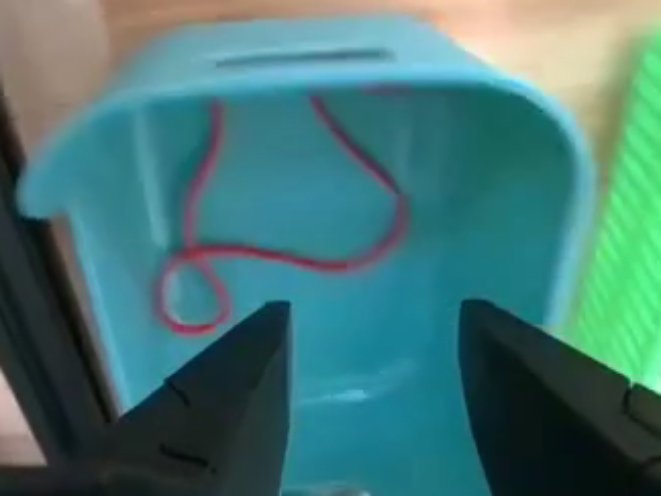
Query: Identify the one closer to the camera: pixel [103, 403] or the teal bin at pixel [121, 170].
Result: teal bin at pixel [121, 170]
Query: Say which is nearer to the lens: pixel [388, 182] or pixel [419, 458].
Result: pixel [388, 182]
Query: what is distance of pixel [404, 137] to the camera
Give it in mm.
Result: 179
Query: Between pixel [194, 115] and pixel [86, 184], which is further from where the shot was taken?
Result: pixel [194, 115]
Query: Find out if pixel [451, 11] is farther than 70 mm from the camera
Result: Yes
